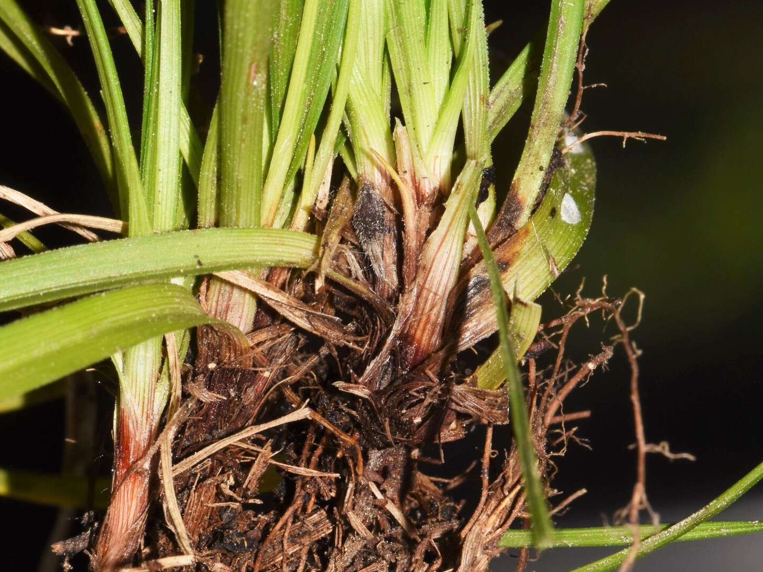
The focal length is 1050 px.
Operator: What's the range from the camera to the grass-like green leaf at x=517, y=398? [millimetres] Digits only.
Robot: 64
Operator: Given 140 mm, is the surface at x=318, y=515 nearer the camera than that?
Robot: yep
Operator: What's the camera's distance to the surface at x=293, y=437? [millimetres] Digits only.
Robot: 94
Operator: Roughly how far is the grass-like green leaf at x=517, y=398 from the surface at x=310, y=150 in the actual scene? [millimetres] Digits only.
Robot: 33
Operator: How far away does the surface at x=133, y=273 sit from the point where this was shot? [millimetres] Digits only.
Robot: 74
